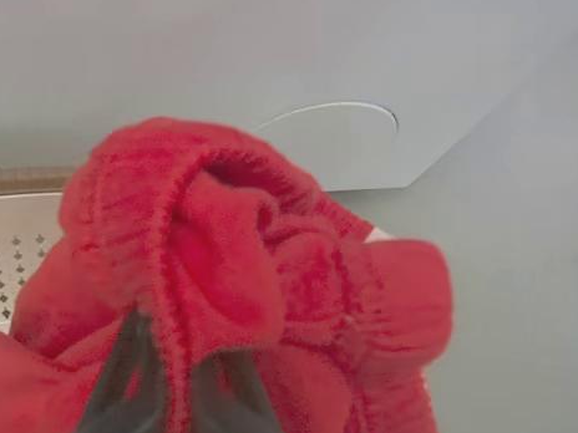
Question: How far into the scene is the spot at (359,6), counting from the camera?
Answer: 301 millimetres

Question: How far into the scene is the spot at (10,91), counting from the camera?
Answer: 289 millimetres

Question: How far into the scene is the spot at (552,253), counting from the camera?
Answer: 563 millimetres

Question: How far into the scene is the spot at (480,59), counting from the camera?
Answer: 365 millimetres

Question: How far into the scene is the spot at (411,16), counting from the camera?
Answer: 316 millimetres

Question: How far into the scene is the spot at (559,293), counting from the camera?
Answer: 545 millimetres

